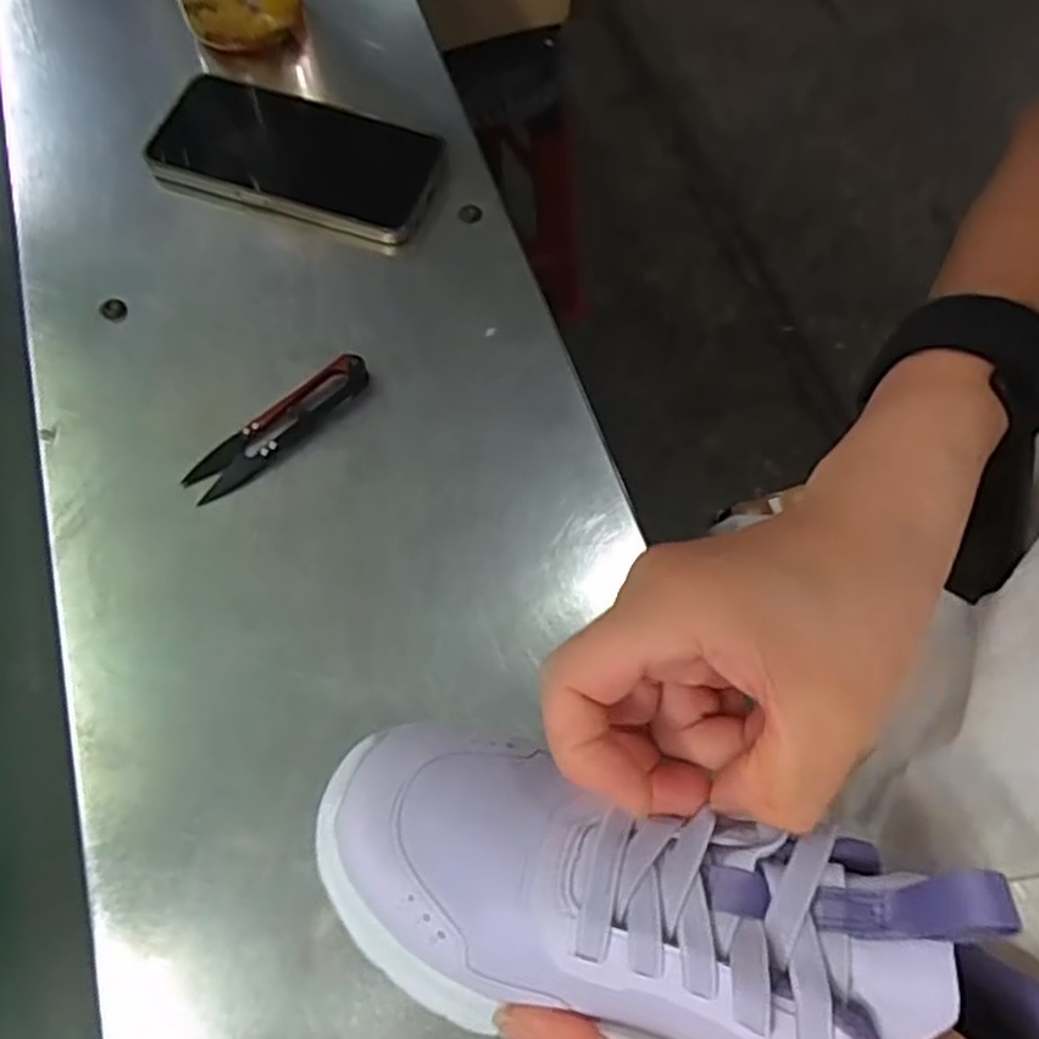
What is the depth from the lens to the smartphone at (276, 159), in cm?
45.0
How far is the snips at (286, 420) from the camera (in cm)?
37.9
